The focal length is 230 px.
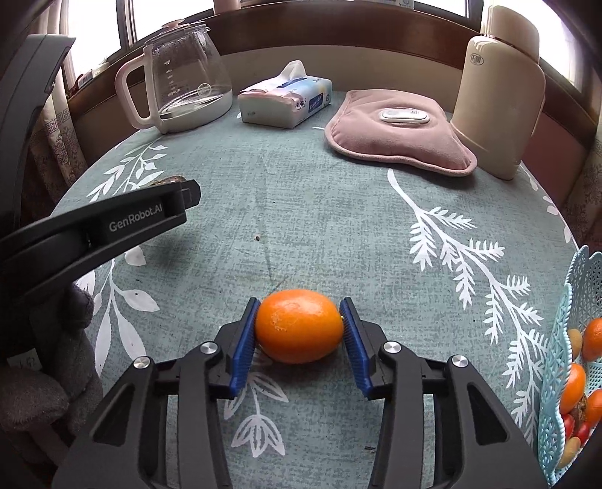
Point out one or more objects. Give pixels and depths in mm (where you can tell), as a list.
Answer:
- light blue lattice basket (560, 376)
- orange (299, 327): 93 mm
- round table (301, 211): 176 mm

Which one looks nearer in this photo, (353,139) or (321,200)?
(321,200)

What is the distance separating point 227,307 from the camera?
13.1 centimetres

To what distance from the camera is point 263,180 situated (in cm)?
20.1

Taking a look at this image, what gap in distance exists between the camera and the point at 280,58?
379 mm

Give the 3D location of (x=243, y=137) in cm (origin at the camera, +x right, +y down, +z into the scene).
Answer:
(-6.8, -13.4, 25.8)

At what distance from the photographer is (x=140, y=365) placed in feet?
0.201

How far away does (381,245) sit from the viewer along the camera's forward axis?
0.492 ft

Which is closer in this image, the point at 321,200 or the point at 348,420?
the point at 348,420

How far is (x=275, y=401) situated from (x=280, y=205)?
0.450ft

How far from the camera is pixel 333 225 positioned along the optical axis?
165 millimetres

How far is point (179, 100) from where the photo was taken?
0.308m

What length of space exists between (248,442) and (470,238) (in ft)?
0.671

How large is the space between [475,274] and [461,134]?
0.703 ft

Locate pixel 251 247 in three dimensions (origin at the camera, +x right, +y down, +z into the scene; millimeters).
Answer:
(-33, 0, 158)

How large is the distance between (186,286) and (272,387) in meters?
0.086

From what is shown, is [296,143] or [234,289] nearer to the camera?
[234,289]

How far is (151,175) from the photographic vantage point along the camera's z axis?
0.747ft
